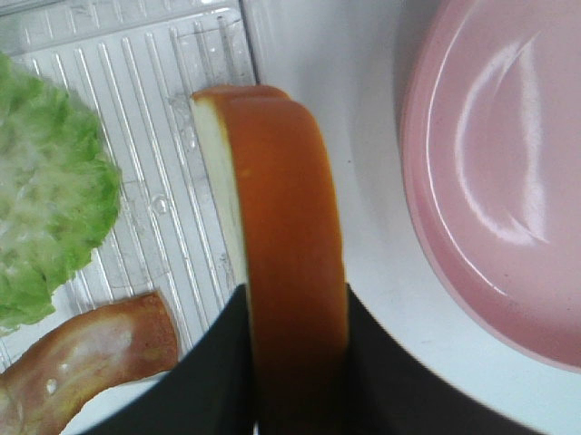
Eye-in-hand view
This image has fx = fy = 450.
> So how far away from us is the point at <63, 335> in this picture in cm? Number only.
21.8
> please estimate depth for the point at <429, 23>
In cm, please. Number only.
19.4
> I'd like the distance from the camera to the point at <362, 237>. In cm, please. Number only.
21.9
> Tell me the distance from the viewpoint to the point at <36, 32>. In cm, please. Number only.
20.0
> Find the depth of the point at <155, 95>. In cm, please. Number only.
20.5
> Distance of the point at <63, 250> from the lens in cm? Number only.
20.8
